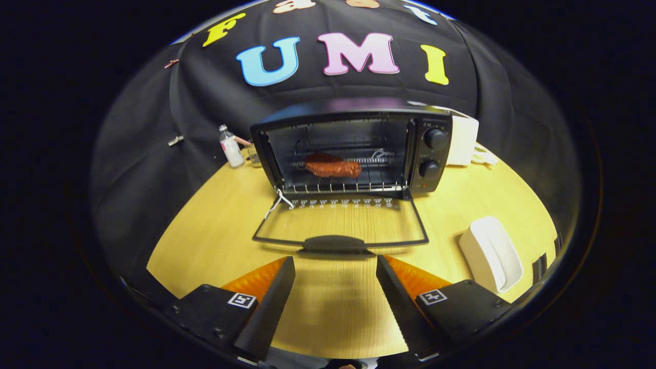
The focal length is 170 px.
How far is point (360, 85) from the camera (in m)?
0.60
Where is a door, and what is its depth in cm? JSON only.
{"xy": [341, 220], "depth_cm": 28.1}
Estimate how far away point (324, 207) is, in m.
0.31
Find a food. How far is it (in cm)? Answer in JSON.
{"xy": [333, 166], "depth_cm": 29.6}
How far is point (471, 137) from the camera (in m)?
0.30
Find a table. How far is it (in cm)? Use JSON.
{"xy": [215, 241], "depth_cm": 27.3}
